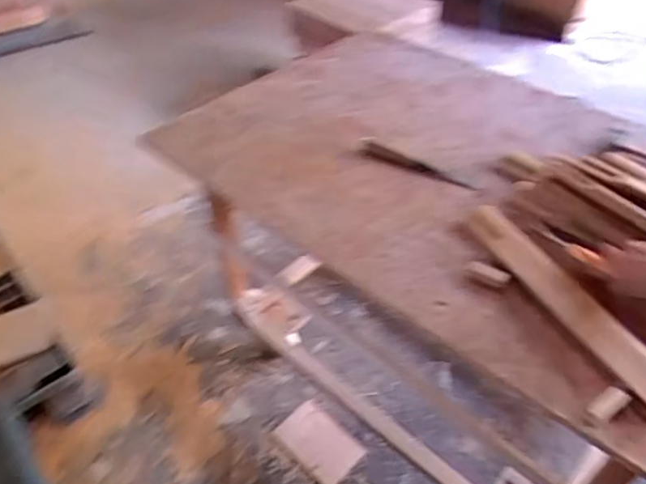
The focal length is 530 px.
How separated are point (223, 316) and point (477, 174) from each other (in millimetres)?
1040

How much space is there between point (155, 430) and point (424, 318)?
1.026m

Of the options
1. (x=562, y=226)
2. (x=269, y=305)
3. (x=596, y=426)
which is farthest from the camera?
(x=269, y=305)

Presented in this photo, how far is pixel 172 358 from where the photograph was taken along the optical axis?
1684 mm

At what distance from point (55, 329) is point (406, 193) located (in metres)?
1.279

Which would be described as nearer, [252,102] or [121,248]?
[252,102]

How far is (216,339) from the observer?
1717 millimetres

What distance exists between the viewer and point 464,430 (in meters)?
1.469

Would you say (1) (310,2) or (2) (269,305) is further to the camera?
(1) (310,2)

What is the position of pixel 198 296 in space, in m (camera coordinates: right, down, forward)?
(-0.435, 0.193, 1.864)

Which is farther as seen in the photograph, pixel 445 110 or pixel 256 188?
pixel 445 110

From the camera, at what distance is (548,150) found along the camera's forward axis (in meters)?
1.126

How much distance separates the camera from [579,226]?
0.879 m

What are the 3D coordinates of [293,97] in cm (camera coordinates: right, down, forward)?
(-7.1, -35.0, 128.1)

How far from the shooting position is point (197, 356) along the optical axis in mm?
1680

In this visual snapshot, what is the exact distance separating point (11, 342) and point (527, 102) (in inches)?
63.38

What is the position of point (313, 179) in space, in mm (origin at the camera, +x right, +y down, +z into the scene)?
(-19, -132, 1108)

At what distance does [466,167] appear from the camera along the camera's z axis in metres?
1.083

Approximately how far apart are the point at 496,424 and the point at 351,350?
1.579 feet

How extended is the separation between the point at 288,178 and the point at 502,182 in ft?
1.430

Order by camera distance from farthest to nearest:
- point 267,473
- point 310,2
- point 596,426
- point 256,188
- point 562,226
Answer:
1. point 310,2
2. point 267,473
3. point 256,188
4. point 562,226
5. point 596,426

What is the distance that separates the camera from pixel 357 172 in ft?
3.396

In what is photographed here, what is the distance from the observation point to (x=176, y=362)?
5.484 ft
